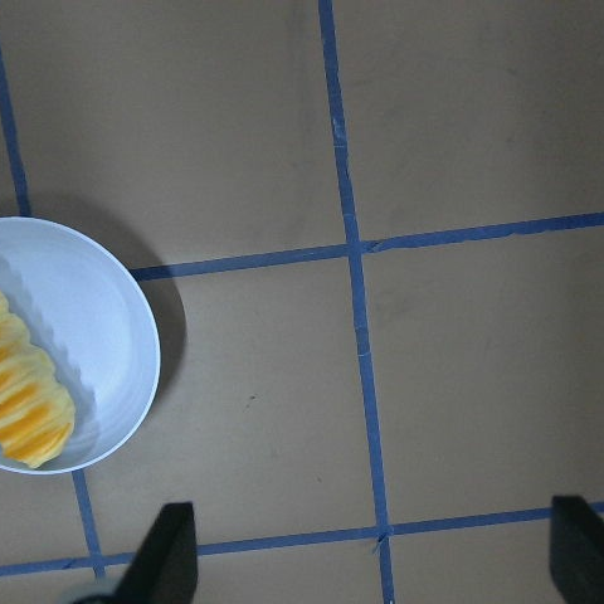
(1) Give the distance from the end effector fingertips to the bread at (x=3, y=374). A rough figure will do. Reply in plain English.
Solution: The bread at (x=3, y=374) is located 0.36 metres from the end effector's fingertips.
